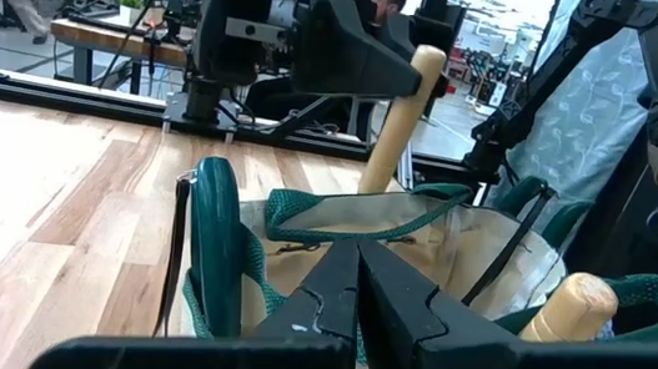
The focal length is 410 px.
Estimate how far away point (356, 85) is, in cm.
23.8
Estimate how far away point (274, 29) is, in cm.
25.0
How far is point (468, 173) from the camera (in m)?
0.958
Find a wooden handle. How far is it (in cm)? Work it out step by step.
Position in the image: (430, 57)
Edges: (387, 115), (415, 128)
Span in the image = √((415 - 387)² + (128 - 115)²) = 31 px
True span ≈ 1.7 cm
Distance from the camera = focal length × true span / span in the image = 410 × 1.7 / 31 = 22.5 cm
